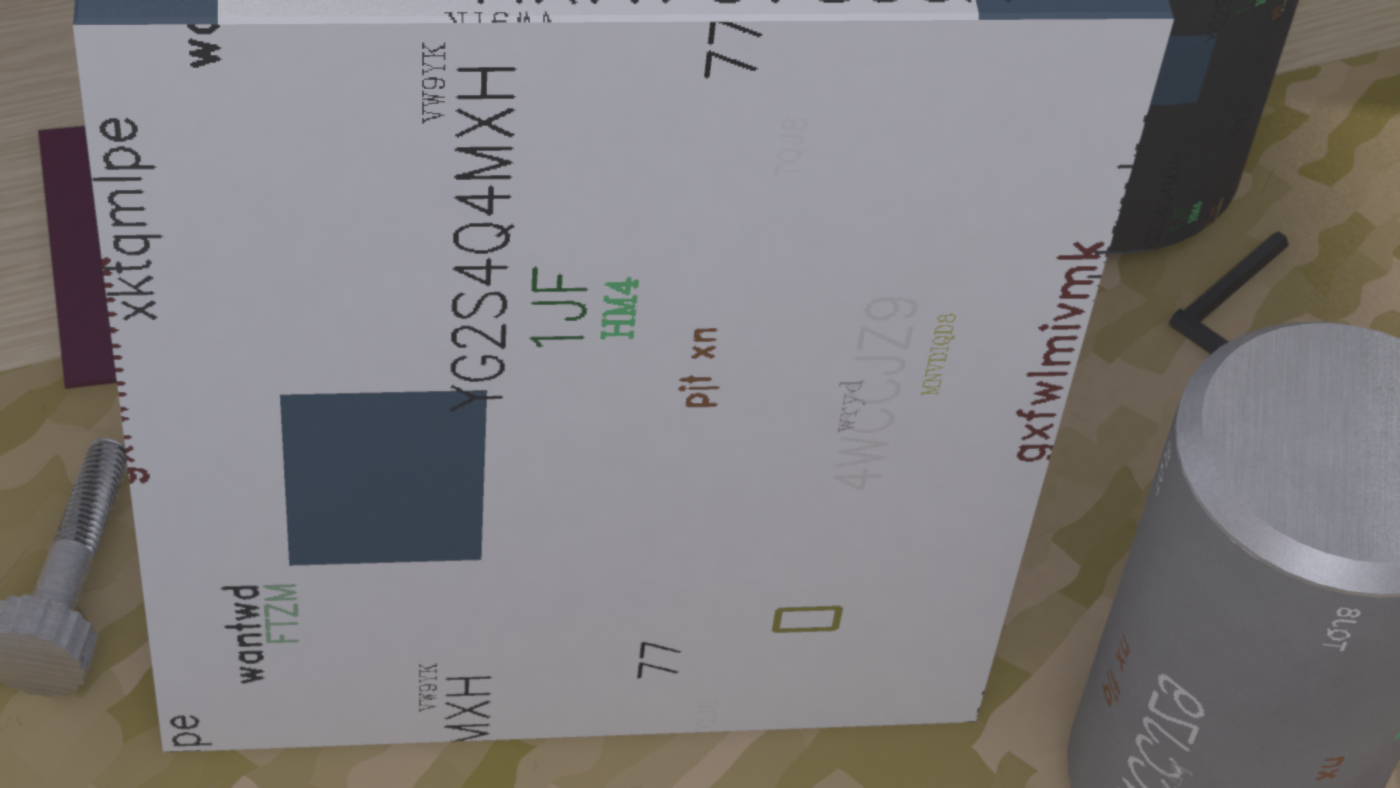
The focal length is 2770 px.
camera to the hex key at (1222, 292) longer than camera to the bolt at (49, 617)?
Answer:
yes
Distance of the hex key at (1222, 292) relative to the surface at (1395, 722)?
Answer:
0.185 m
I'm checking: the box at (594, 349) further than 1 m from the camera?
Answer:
no
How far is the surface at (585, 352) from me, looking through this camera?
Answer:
Approximately 0.508 m.
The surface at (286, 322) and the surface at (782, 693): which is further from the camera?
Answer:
The surface at (782, 693) is the farther one.
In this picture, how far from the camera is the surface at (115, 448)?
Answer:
I'd say 0.629 m.
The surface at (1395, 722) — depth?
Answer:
Depth: 0.543 m.
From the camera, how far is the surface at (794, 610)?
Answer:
About 0.578 m.
